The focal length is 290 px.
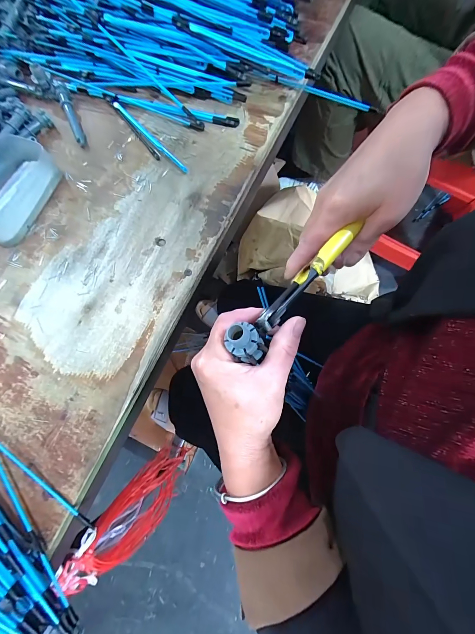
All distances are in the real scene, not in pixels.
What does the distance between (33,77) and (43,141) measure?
0.08 metres

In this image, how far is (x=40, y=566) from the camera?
0.23m

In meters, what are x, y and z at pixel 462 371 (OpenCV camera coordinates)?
(0.131, 0.032, 0.166)

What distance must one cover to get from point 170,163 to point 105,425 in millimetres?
309

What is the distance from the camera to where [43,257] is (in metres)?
0.32

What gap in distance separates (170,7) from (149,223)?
0.874 feet

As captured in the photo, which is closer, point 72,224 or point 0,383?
point 0,383

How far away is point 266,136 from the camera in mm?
365

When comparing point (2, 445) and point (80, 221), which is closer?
point (2, 445)

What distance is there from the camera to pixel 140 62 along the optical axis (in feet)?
1.22

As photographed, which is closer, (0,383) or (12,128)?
(0,383)

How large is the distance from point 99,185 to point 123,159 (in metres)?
0.05

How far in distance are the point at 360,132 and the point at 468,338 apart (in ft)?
2.44

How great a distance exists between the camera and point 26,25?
1.312 feet

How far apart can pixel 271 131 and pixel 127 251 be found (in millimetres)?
239

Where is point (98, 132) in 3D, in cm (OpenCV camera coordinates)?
(-18.5, -24.6, 38.1)

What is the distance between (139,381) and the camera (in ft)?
0.93

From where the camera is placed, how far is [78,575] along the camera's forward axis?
1.068 feet

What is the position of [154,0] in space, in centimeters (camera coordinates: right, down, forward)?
(-10.2, -38.6, 35.0)

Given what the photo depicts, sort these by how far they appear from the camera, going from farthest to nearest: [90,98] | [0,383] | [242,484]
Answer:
[90,98]
[0,383]
[242,484]

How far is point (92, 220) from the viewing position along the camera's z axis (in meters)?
0.34

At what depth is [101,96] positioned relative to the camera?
0.39 meters

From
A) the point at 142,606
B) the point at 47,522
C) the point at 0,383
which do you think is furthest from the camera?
the point at 142,606
